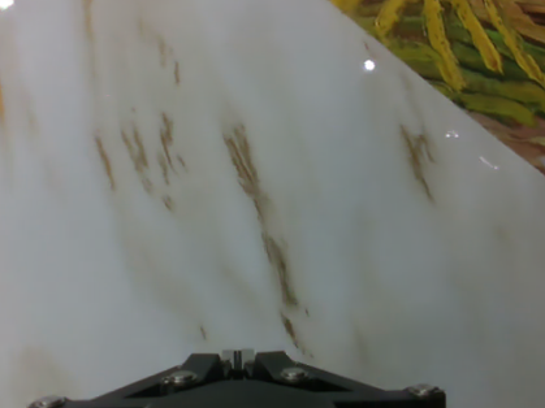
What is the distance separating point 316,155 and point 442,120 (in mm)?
72

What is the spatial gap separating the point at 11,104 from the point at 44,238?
3.07 inches

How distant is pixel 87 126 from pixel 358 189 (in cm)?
15.5

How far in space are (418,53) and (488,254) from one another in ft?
0.383

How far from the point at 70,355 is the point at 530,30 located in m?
0.311

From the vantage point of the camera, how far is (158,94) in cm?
32.7

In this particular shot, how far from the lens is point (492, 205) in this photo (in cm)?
32.6

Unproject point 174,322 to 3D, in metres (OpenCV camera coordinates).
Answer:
(-0.053, 0.065, 0.320)

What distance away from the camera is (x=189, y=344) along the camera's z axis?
32.0cm

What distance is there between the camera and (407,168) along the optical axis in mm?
327

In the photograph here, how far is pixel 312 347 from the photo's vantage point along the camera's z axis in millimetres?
321

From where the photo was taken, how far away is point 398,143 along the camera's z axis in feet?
1.075

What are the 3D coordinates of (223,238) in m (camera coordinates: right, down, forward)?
(-0.027, 0.019, 0.323)

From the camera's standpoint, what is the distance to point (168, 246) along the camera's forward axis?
0.322 metres

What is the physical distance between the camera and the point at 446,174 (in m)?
0.327

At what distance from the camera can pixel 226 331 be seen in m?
0.320

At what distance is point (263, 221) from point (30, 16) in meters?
0.176

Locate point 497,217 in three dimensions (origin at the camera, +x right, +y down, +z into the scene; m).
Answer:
(0.122, 0.007, 0.326)
